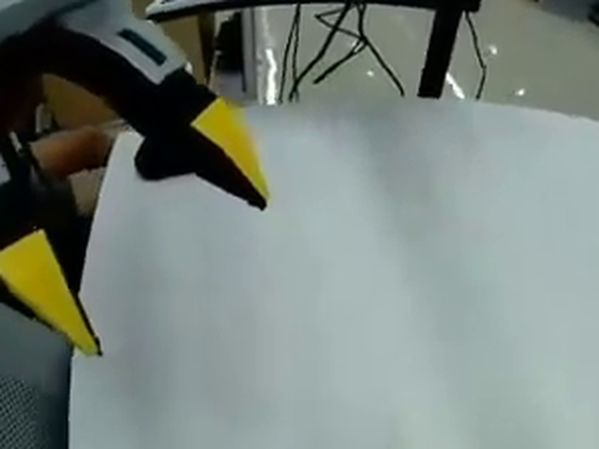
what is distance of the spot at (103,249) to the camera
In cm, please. 35.2 cm
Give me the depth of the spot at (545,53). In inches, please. 101.2 in
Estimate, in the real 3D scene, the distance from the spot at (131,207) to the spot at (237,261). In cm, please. 13.2 cm
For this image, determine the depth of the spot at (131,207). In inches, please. 15.1 in
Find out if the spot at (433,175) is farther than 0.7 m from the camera no
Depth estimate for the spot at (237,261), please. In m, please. 0.334 m
